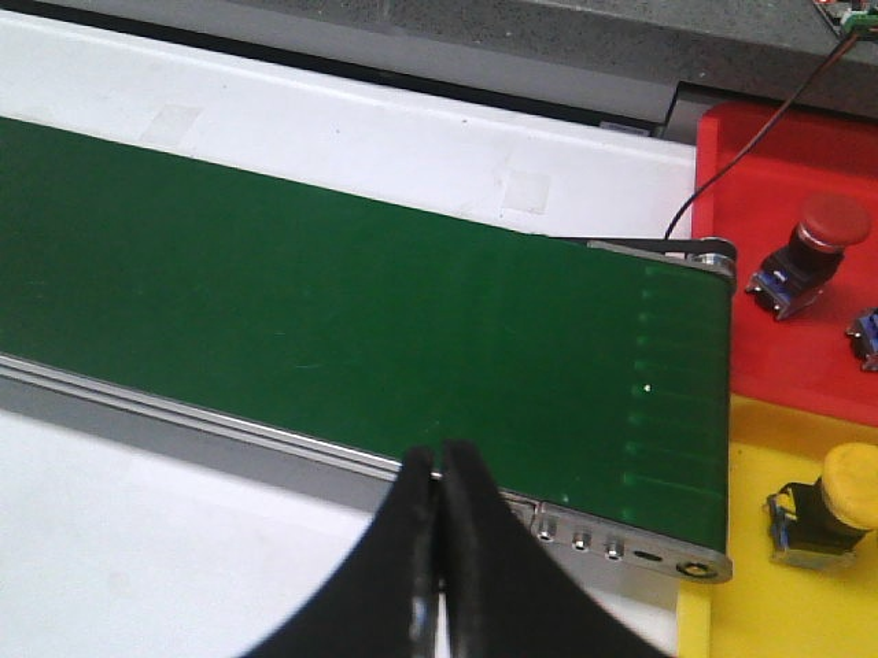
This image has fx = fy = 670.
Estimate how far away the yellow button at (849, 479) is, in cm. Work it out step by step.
Physical span ≈ 3.4 cm
Opposite edges: (849, 443), (849, 525)
Apparent span = 525 - 443 = 82 px
Distance from the camera = focal length * physical span / apparent span = 670 * 3.4 / 82 = 27.8 cm
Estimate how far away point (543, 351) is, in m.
0.32
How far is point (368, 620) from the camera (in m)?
0.07
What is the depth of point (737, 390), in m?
0.35
